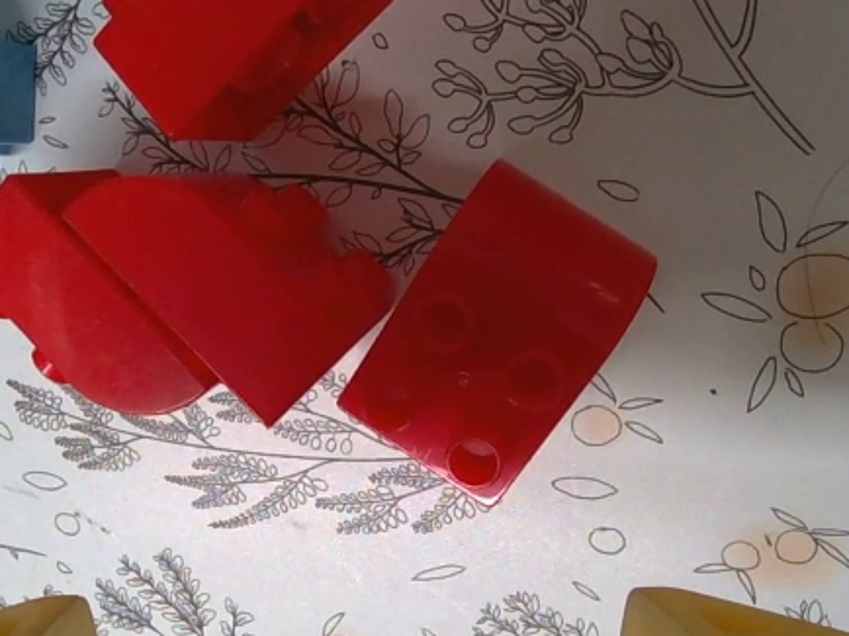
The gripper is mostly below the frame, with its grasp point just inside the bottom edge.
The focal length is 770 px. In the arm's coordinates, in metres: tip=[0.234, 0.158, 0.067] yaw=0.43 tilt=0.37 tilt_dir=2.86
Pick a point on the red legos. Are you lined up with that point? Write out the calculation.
Red legos: at (501, 327)
Spot straight below the gripper: (438, 462)
Offset right in the image ≈ 0.013 m
Offset up in the image ≈ 0.031 m
Image right, in the arm's axes = (cos(yaw), sin(yaw)) = (cos(0.43), sin(0.43)) = (0.909, 0.417)
Image up, in the arm's axes = (-sin(yaw), cos(yaw)) = (-0.417, 0.909)
Move = offset right × image right + offset up × image up = 0.013 × (0.909, 0.417) + 0.031 × (-0.417, 0.909) = (-0.001, 0.034) m
New position = tip + move = (0.234, 0.158) + (-0.001, 0.034) = (0.233, 0.192) m
Length of the move = √((-0.001)² + 0.034²) = 0.034 m
Lined up (within 0.02 m)? 0.034 ≥ 0.02, so no
